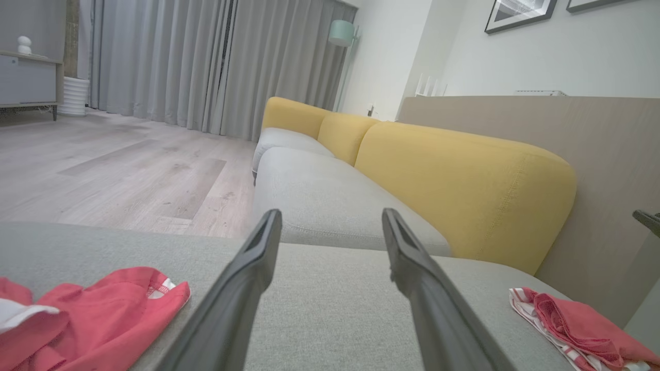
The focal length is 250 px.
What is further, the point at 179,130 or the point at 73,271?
the point at 179,130

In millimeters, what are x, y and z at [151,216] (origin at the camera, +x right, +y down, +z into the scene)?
(-771, 84, 1073)

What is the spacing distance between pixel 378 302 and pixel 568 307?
0.311 metres

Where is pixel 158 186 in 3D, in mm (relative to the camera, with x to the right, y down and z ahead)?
(-940, -57, 1361)

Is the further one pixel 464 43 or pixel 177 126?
pixel 177 126

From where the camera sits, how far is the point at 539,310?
0.353 meters

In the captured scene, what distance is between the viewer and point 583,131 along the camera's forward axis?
78.7 centimetres

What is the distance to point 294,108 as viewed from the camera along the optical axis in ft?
8.817

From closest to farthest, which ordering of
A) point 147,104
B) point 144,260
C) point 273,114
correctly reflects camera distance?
point 144,260 → point 273,114 → point 147,104

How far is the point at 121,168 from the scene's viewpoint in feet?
4.805

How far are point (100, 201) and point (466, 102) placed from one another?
1.805 meters

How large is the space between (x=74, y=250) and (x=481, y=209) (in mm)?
884

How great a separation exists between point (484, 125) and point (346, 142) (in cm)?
94.8

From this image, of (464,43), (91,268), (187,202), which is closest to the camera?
(91,268)

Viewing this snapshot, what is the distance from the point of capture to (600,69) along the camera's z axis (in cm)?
96.6

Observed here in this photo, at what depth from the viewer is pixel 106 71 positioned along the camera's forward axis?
2.801 m

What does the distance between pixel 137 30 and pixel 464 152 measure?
3749 millimetres

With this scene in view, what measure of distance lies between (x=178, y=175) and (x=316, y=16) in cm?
285.9

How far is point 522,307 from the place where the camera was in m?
0.383

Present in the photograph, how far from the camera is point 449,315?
6.0 cm

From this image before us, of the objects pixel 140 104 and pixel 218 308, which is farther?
pixel 140 104

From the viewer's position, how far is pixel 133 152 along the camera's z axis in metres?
1.807

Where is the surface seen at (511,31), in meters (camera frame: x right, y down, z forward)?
(1.051, -0.963, 1.399)
